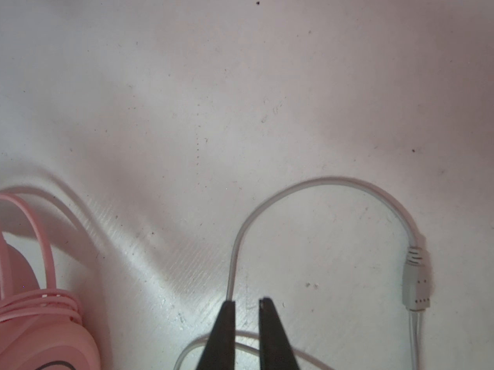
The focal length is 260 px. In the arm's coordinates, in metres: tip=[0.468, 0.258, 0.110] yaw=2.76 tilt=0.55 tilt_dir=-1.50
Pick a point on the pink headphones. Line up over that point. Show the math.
Pink headphones: pixel (19, 351)
Going straight down, the gripper lands at: (279, 242)
Offset right in the image ~ -0.160 m
Offset up in the image ~ -0.062 m
Image right, in the arm's axes = (cos(yaw), sin(yaw)) = (cos(2.76), sin(2.76)) = (-0.928, 0.372)
Image up, in the arm's axes = (-sin(yaw), cos(yaw)) = (-0.372, -0.928)
Move = offset right * image right + offset up * image up = -0.160 * (-0.928, 0.372) + (-0.062) * (-0.372, -0.928) = (0.172, -0.002) m
Target = tip + move = (0.468, 0.258) + (0.172, -0.002) = (0.640, 0.256) m
Distance to move = sqrt(0.172**2 + (-0.002)**2) = 0.172 m
Already lined up (within 0.02 m)? 0.172 >= 0.02, so no
